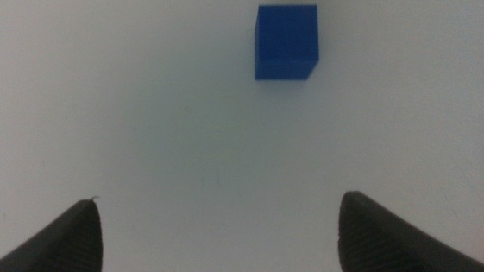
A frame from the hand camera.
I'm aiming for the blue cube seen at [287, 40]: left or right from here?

Right

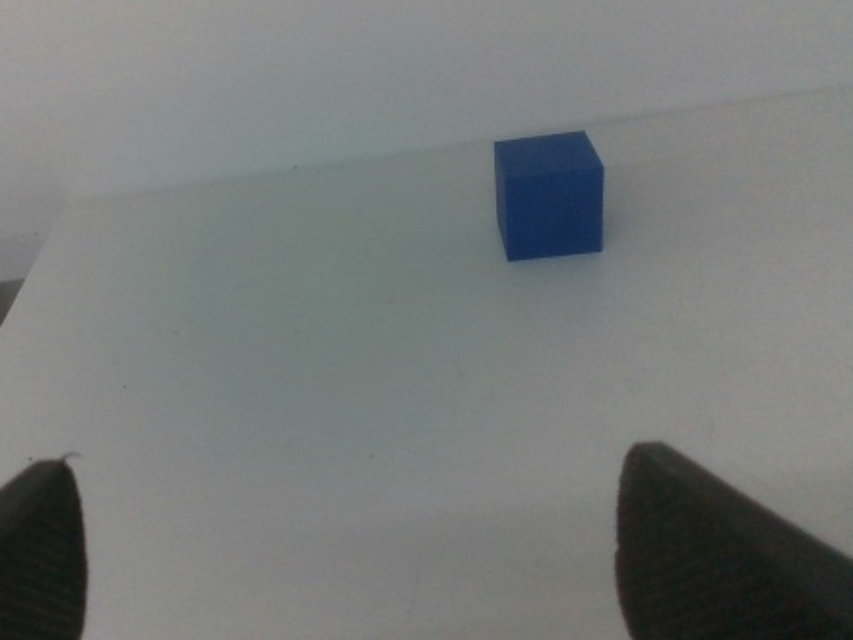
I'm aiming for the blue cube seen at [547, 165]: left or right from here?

Right

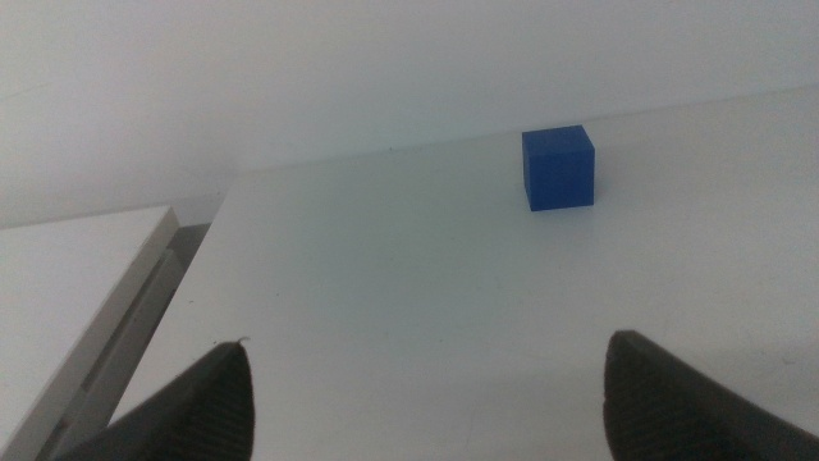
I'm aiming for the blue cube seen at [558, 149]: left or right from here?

Right

